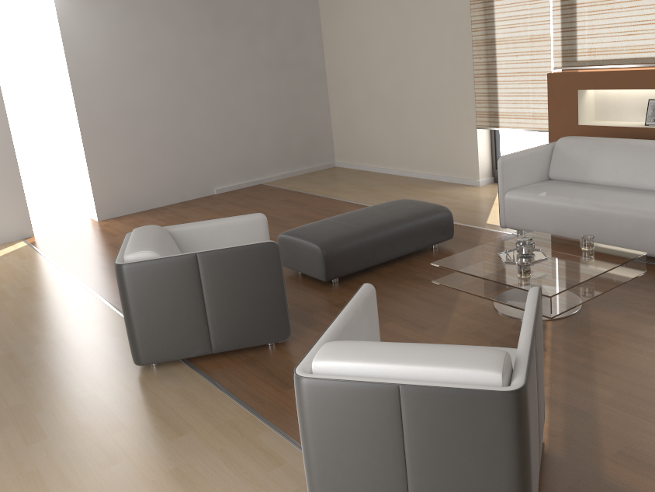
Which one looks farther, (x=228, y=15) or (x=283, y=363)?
(x=228, y=15)

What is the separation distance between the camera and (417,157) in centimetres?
827

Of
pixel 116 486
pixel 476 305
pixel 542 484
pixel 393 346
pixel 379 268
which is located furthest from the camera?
pixel 379 268

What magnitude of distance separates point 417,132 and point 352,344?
6.12m

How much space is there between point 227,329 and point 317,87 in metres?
5.98

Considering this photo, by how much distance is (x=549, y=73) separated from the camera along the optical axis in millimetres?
6340

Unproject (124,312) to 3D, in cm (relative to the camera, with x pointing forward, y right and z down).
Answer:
(383, -113, 37)

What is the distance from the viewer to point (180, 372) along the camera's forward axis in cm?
390

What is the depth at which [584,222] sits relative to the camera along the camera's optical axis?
5.02 metres

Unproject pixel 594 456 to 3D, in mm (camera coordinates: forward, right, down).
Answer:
(2767, 1063, 838)

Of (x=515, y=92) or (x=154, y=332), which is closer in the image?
(x=154, y=332)

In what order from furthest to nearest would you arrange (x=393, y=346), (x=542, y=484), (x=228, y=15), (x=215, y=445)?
(x=228, y=15) > (x=215, y=445) > (x=542, y=484) > (x=393, y=346)

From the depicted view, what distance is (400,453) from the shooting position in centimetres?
221

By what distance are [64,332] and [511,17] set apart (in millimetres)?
4929

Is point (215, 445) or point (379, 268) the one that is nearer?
point (215, 445)

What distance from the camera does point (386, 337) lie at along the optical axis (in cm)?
405

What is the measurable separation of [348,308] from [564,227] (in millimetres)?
2966

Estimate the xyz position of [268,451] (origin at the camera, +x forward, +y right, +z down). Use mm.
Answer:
(3054, -261, 900)

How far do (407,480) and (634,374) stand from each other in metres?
1.66

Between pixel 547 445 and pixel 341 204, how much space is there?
476 centimetres

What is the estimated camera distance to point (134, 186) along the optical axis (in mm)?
8073

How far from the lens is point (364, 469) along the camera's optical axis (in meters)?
2.28

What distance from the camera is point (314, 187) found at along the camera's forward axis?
27.6ft
